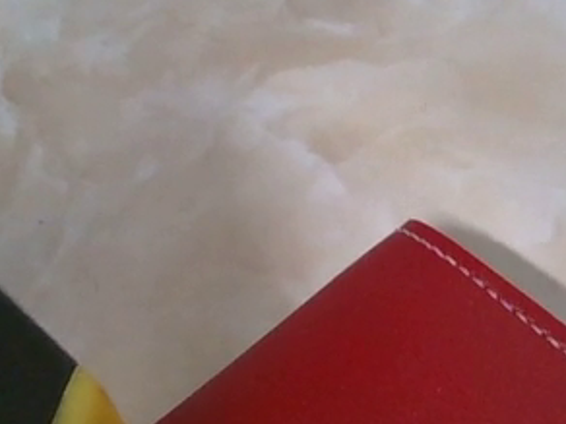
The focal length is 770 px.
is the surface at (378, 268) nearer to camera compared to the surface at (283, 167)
yes
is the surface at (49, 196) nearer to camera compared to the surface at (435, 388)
no
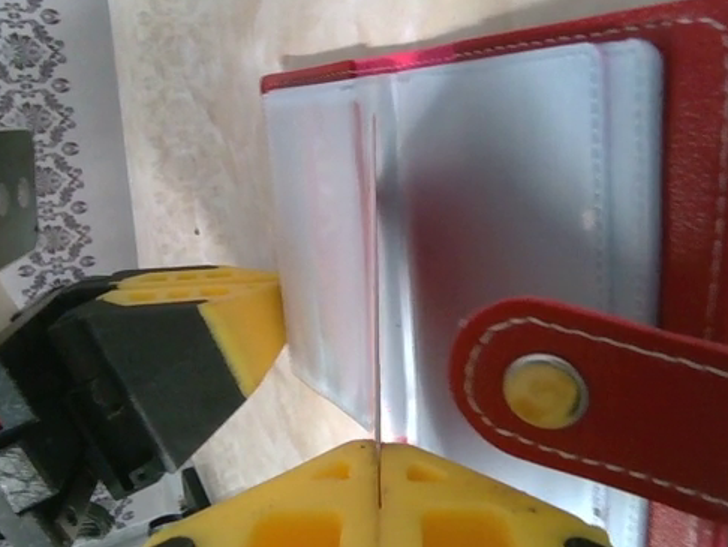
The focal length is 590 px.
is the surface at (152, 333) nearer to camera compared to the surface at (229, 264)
yes
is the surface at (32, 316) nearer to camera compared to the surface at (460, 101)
no
